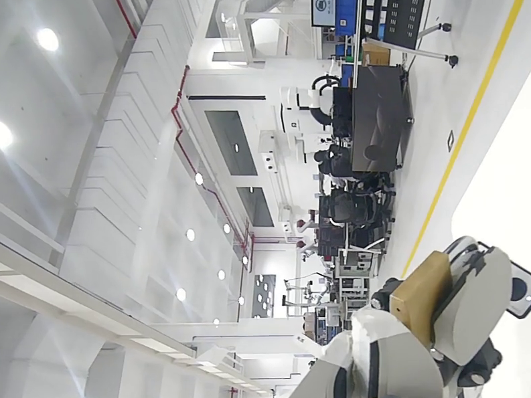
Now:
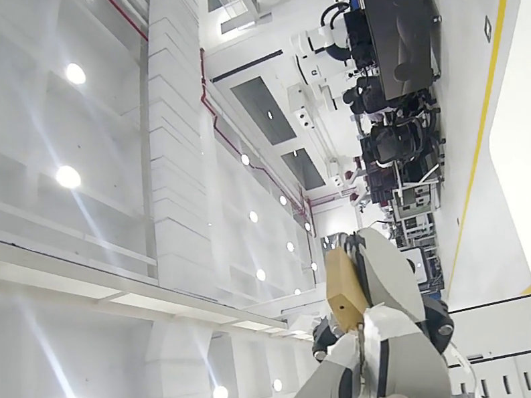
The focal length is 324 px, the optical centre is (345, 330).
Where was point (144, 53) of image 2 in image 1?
[127, 48]
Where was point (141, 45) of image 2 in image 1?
[127, 40]
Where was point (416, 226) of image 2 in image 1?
[351, 287]
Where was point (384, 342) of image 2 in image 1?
moved
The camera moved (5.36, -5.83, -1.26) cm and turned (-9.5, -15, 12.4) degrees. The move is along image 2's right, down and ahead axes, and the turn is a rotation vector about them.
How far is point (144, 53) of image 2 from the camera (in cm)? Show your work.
In image 1: (127, 48)
Lens distortion: too large to triangulate
Depth by eye ≈ 436.1 cm
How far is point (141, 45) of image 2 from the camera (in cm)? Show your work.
In image 1: (127, 40)
Lens distortion: too large to triangulate
Depth by eye ≈ 434.7 cm
